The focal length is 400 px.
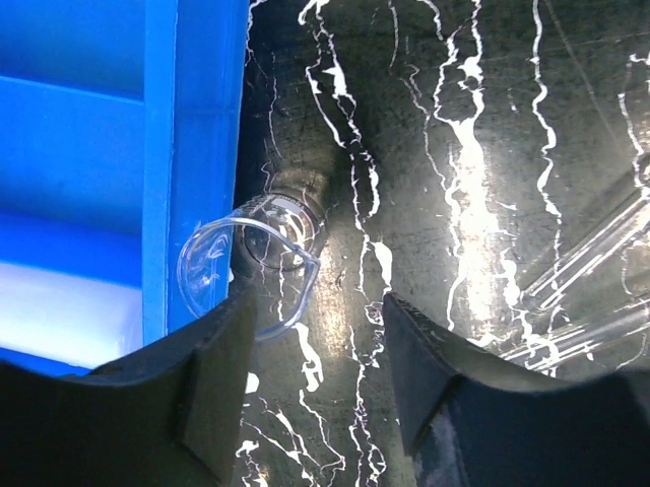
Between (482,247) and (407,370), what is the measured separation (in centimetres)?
13.9

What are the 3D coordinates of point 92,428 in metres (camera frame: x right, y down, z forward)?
(-0.027, 0.021, 0.045)

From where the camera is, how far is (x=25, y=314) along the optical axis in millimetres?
205

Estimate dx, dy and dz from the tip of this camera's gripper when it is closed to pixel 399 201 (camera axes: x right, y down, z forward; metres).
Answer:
(0.042, -0.044, 0.068)

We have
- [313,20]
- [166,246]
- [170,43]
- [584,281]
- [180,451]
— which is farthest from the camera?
[584,281]

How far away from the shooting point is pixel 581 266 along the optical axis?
215mm

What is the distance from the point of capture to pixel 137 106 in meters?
0.215

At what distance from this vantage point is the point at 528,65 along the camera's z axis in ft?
0.616

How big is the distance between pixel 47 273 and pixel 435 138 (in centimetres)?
21.4

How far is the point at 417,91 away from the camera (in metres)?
0.198

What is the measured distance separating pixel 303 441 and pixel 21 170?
25.5 cm

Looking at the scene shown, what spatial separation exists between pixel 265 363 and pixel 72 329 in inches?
4.55

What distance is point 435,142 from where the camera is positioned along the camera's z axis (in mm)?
205

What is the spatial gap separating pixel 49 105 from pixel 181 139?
0.136m

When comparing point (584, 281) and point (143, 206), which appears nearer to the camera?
point (143, 206)

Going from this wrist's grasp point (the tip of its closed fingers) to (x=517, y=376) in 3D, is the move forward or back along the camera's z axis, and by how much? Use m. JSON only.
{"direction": "back", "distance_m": 0.078}

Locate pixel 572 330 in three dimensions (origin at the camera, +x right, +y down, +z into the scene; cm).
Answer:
(14.3, 4.8, 22.8)

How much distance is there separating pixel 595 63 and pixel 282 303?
206 mm

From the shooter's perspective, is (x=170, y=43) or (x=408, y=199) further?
(x=408, y=199)

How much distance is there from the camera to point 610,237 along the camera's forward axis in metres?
0.208

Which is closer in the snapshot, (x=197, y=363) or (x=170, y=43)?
(x=197, y=363)

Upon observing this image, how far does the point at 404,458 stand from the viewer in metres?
0.105

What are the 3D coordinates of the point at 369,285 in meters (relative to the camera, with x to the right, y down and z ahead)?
(0.025, 0.023, 0.236)

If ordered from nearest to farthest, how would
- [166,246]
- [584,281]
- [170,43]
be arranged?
[170,43]
[166,246]
[584,281]

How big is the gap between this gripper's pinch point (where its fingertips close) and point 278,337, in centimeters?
11.3

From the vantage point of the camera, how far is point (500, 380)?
0.067m

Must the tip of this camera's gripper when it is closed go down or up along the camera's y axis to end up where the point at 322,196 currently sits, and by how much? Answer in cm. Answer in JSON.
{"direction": "up", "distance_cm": 4.8}
